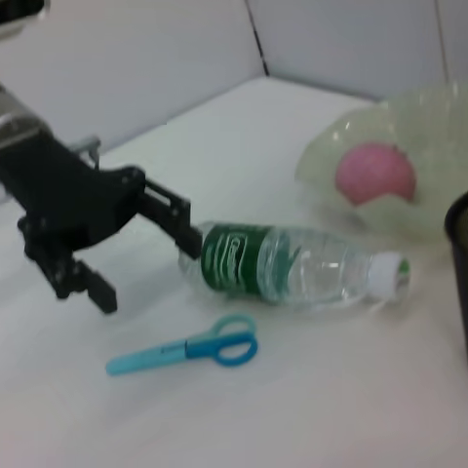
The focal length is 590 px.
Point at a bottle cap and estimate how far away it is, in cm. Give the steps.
Pixel: (388, 273)
Edges: (389, 253), (389, 300)
Span in the image = 300 − 253 = 47 px
Physical span ≈ 3.2 cm
Distance = focal length × physical span / span in the image = 590 × 3.2 / 47 = 40.2 cm
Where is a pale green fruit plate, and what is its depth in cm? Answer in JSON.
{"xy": [432, 124], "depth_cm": 56.2}
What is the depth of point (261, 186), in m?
0.637
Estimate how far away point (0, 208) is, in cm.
85.0
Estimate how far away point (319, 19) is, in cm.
74.5
